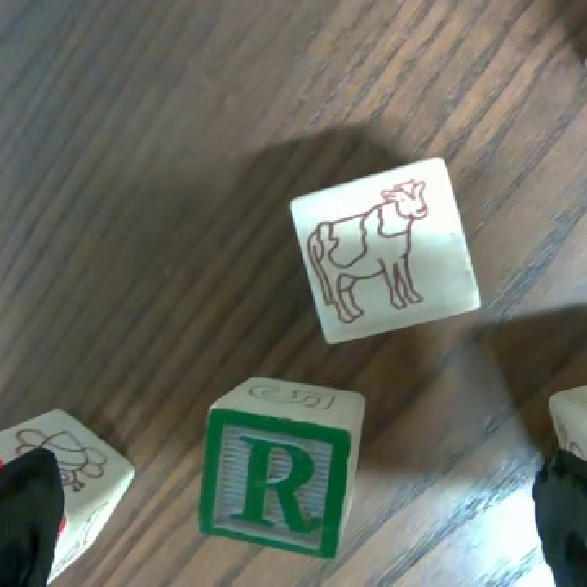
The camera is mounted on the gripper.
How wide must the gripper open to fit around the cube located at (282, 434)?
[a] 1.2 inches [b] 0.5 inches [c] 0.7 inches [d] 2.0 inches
a

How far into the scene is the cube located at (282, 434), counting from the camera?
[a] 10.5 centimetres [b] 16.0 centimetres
a

